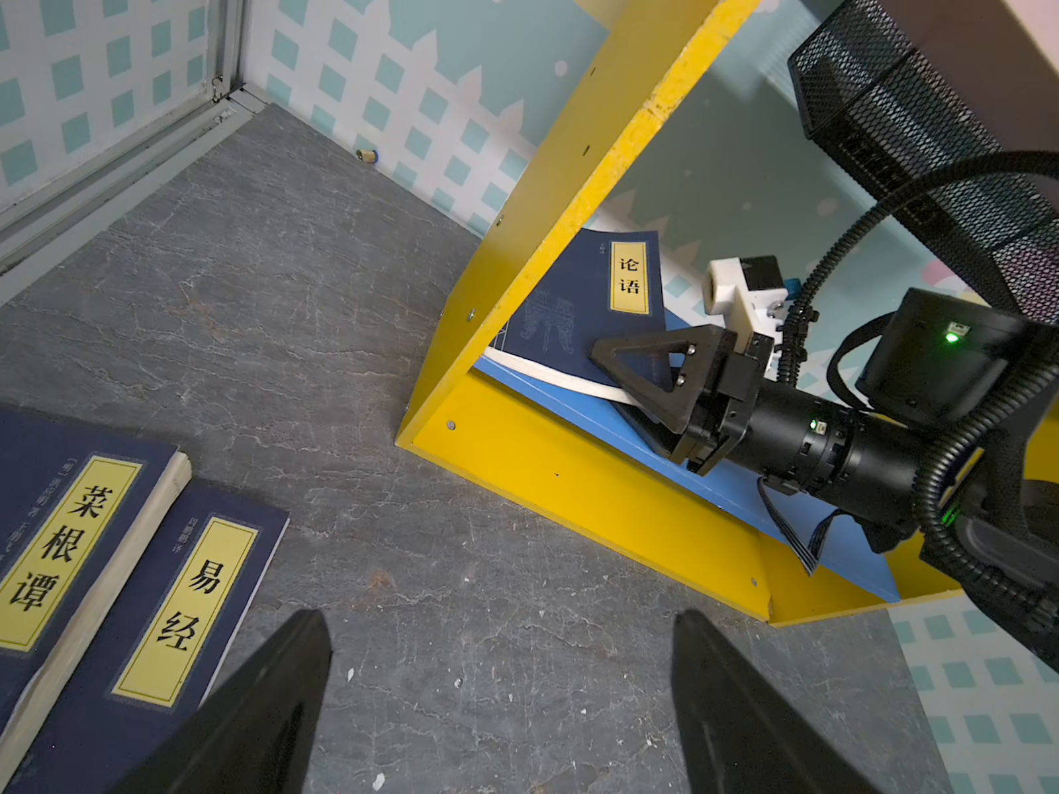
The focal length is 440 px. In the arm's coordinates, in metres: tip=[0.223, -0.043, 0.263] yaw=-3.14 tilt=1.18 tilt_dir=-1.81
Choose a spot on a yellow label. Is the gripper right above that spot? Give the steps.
Yellow label: at (8, 624)
Spot straight below the gripper: (278, 710)
Error right in the image ≈ -0.135 m
Error up in the image ≈ 0.028 m
Image right, in the arm's axes = (cos(yaw), sin(yaw)) = (cos(-3.14), sin(-3.14)) = (-1.000, -0.002)
Image up, in the arm's axes = (-sin(yaw), cos(yaw)) = (0.002, -1.000)
Move = error right × image right + error up × image up = -0.135 × (-1.000, -0.002) + 0.028 × (0.002, -1.000) = (0.135, -0.028) m
Goal = tip + move = (0.223, -0.043) + (0.135, -0.028) = (0.358, -0.071) m
Distance to move = √(0.135² + (-0.028)²) = 0.138 m
Lined up (within 0.02 m)? 0.138 ≥ 0.02, so no
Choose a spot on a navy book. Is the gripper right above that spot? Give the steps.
Navy book: at (137, 687)
Spot straight below the gripper: (278, 710)
Error right in the image ≈ -0.075 m
Error up in the image ≈ 0.007 m
Image right, in the arm's axes = (cos(yaw), sin(yaw)) = (cos(-3.14), sin(-3.14)) = (-1.000, -0.002)
Image up, in the arm's axes = (-sin(yaw), cos(yaw)) = (0.002, -1.000)
Move = error right × image right + error up × image up = -0.075 × (-1.000, -0.002) + 0.007 × (0.002, -1.000) = (0.075, -0.007) m
Goal = tip + move = (0.223, -0.043) + (0.075, -0.007) = (0.298, -0.050) m
Distance to move = √(0.075² + (-0.007)²) = 0.075 m
Lined up (within 0.02 m)? 0.075 ≥ 0.02, so no
